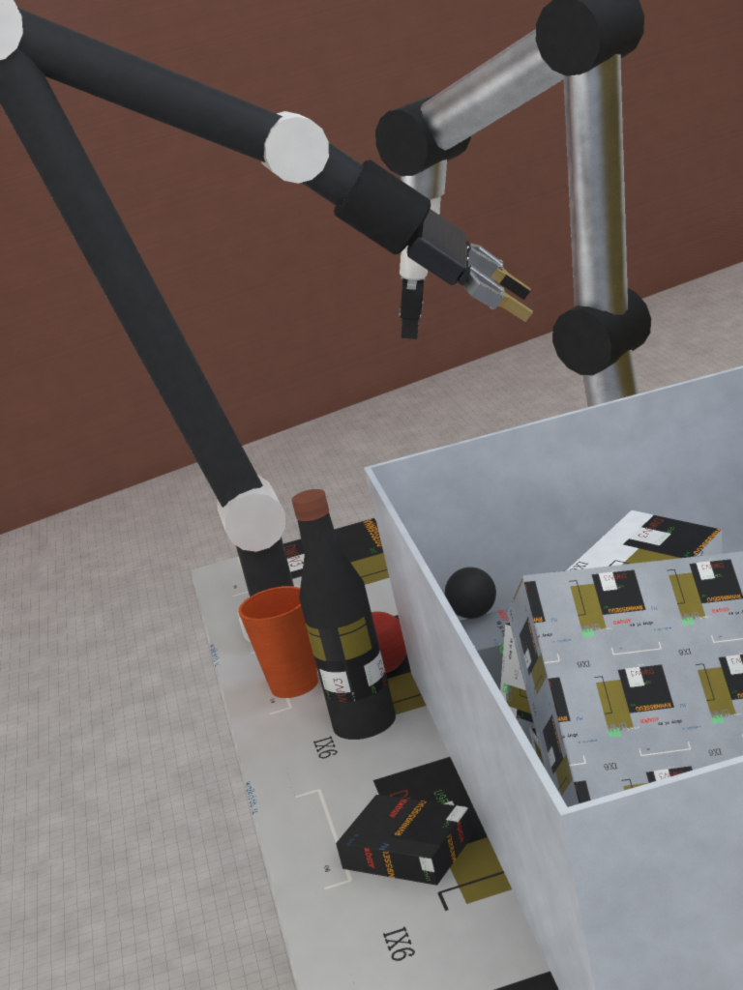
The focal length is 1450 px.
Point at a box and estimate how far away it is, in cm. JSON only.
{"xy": [405, 839], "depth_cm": 112.2}
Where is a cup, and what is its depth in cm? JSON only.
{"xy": [281, 640], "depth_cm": 139.2}
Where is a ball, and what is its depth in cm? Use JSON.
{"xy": [470, 593], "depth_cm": 130.0}
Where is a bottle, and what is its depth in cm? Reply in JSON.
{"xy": [341, 626], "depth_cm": 128.2}
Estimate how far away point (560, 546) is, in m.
1.393
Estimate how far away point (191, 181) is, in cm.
438.4
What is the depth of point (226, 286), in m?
4.516
